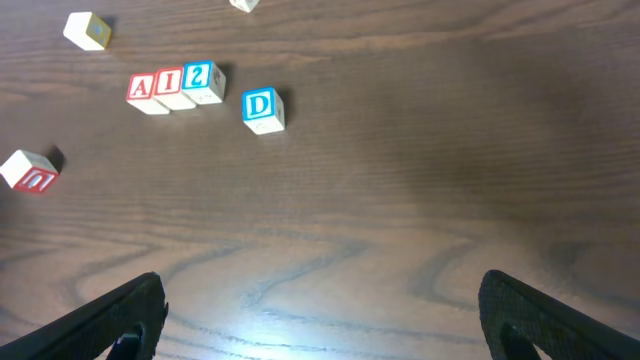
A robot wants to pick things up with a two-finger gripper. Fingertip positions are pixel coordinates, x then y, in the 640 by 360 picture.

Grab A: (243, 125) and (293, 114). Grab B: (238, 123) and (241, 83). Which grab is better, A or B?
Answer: A

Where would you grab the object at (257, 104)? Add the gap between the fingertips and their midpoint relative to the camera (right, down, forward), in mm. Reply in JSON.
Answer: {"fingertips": [[233, 120], [303, 110]], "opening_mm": 70, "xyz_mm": [-46, -60, 307]}

